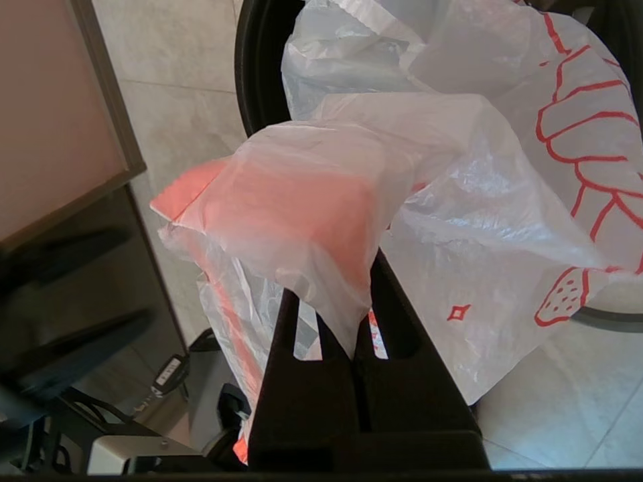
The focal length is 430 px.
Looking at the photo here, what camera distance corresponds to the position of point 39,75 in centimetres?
70.0

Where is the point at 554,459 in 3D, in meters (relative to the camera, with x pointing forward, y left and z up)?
(0.762, -0.399, -0.376)

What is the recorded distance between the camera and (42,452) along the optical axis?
58.8 cm

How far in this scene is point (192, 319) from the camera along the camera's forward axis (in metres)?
1.178

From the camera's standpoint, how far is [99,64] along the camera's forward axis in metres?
0.782

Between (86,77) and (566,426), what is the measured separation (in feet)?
3.352

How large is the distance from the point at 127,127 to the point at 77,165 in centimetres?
12.9

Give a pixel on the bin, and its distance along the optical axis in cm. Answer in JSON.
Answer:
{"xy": [254, 67], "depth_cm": 31.2}

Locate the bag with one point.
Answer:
(470, 200)

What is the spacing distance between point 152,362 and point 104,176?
58.0cm

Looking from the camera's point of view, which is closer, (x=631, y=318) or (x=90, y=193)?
(x=631, y=318)

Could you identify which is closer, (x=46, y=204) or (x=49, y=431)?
(x=49, y=431)

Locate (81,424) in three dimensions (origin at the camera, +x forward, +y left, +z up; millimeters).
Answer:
(550, 317, -241)

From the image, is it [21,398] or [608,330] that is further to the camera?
[608,330]

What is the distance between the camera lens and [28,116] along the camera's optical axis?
2.307ft

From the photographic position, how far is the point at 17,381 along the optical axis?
21.6 cm

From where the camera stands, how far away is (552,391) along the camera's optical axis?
2.241ft

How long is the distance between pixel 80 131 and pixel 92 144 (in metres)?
0.037

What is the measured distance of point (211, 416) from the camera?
0.732 metres
